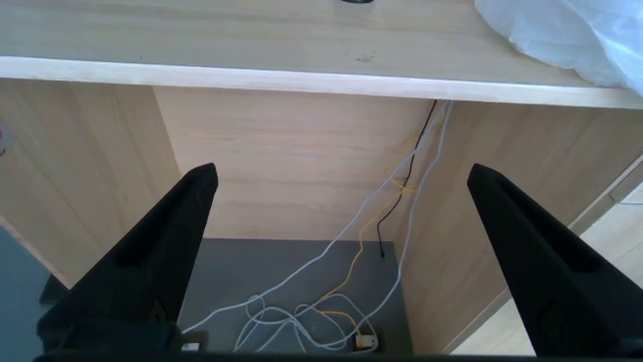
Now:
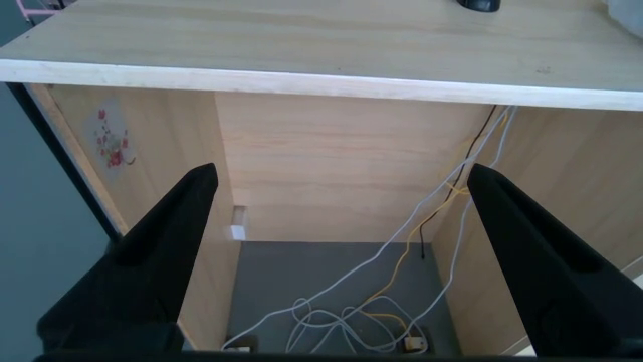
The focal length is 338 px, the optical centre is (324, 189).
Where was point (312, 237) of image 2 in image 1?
[272, 235]
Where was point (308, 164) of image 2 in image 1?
[256, 161]
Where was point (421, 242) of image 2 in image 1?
[379, 241]
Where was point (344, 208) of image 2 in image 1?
[298, 205]
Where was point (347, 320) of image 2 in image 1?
[299, 317]
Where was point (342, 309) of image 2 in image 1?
[295, 306]
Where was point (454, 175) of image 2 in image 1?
[400, 172]
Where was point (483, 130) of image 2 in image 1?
[426, 126]
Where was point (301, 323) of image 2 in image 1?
[253, 320]
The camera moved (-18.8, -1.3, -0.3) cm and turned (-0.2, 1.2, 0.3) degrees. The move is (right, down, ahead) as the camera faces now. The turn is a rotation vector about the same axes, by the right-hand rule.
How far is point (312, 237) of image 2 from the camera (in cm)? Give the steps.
In image 1: (272, 235)
Lens distortion: small
With the camera's turn undone = (272, 235) rotated by (0.2, -1.2, -0.3) degrees = (265, 234)
Shift in x = 265 - 312 = -47 px
Pixels from centre = 265 - 324 = -59 px
Depth = (focal length * move right - pixels from centre * move ahead) / shift = (338 * (-18.8) - (-59) * (-0.3)) / (-47) = (-6354.4 - 17.7) / (-47) = -6372.1 / (-47) = 135.6 cm
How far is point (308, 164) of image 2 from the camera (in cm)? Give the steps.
In image 1: (256, 161)
Lens distortion: small
With the camera's turn undone = (256, 161) rotated by (0.2, -1.2, -0.3) degrees = (248, 160)
Shift in x = 248 - 308 = -60 px
Pixels from centre = 248 - 324 = -76 px
Depth = (focal length * move right - pixels from centre * move ahead) / shift = (338 * (-18.8) - (-76) * (-0.3)) / (-60) = (-6354.4 - 22.8) / (-60) = -6377.2 / (-60) = 106.3 cm
